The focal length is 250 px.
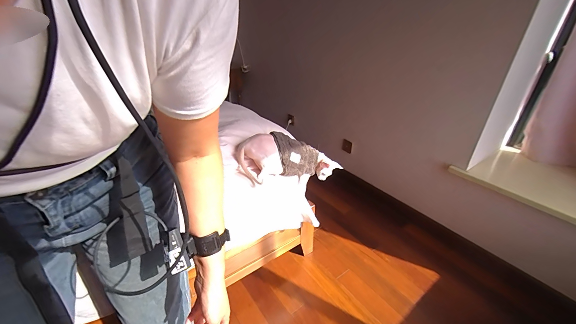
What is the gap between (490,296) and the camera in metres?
1.164

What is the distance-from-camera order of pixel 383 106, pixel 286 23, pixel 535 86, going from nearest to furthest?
pixel 535 86 < pixel 383 106 < pixel 286 23

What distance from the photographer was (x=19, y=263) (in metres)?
0.317

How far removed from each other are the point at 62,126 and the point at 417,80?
154.6 centimetres

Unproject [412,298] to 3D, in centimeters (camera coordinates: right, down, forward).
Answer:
(55.9, 61.6, 114.2)

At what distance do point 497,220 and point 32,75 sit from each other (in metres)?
1.564

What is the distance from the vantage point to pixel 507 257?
119.9cm

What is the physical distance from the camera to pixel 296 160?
106.7cm

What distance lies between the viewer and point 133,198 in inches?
15.21

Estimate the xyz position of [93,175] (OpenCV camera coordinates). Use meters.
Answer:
(-0.272, 0.018, 0.357)

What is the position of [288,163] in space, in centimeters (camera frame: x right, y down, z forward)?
(0.1, 0.6, 102.3)

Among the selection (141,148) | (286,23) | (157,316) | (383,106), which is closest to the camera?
(141,148)

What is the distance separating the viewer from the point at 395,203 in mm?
1633

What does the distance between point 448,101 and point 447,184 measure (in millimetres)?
437

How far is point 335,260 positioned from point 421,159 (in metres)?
0.759

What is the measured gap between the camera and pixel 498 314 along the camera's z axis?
1102 mm

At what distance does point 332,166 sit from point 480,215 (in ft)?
2.587

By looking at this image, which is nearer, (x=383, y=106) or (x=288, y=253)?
(x=288, y=253)

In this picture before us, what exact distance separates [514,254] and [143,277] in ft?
4.923

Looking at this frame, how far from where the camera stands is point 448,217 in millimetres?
1407

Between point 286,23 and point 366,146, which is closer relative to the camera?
point 366,146

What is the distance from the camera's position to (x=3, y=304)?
1.370 ft

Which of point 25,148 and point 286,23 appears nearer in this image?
point 25,148
